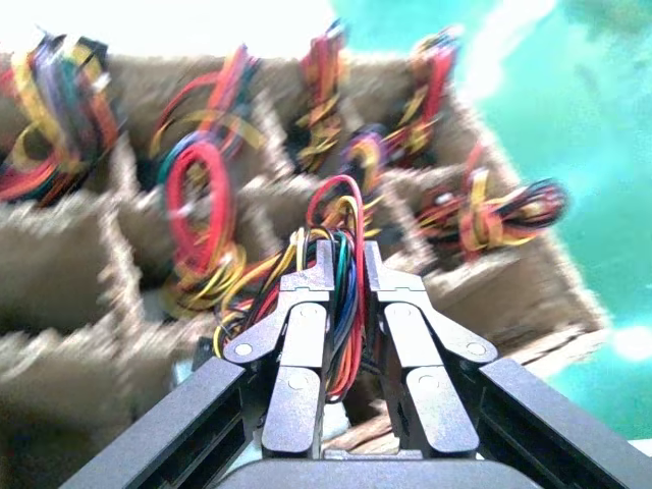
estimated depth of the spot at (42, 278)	25.3 cm.
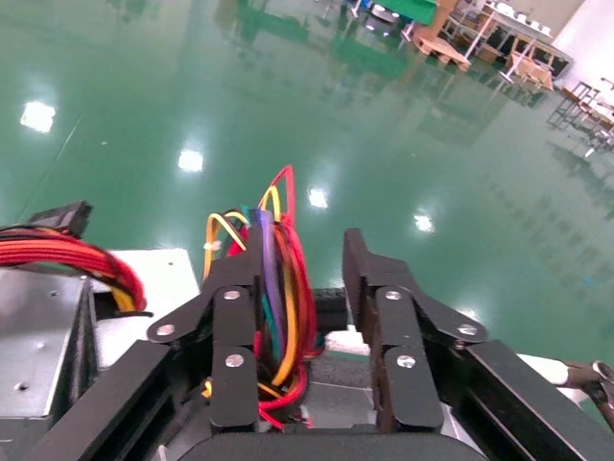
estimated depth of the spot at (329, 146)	265.8 cm.
